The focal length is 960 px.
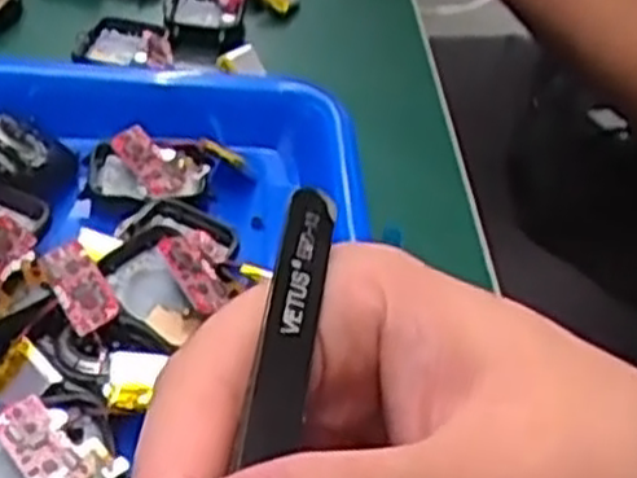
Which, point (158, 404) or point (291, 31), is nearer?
point (158, 404)

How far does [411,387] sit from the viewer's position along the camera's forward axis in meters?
0.175

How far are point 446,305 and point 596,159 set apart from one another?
516 mm

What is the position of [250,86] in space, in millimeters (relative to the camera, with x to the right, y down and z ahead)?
(-28, -62, 391)

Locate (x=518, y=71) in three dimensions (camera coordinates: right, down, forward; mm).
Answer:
(159, -133, 759)

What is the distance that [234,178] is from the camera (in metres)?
0.376

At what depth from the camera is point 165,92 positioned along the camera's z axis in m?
0.393

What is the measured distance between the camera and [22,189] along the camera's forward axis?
1.105 feet

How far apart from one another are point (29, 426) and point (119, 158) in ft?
0.434

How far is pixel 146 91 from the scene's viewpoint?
15.56 inches

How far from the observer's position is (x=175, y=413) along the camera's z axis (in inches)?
6.26

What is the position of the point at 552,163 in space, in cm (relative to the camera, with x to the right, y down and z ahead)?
(16.9, -5.4, 68.8)

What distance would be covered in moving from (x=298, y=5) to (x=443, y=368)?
38.0 centimetres

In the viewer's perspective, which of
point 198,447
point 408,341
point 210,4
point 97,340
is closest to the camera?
point 198,447

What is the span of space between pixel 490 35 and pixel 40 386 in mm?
746

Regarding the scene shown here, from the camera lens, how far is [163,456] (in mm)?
154

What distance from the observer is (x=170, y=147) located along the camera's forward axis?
0.376m

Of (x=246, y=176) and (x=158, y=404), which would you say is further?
(x=246, y=176)

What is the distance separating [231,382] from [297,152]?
0.242 meters

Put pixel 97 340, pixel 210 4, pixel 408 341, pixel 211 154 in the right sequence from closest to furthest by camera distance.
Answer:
pixel 408 341 → pixel 97 340 → pixel 211 154 → pixel 210 4

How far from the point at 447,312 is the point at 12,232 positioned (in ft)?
0.584

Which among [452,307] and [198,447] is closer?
[198,447]

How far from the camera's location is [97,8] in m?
0.518
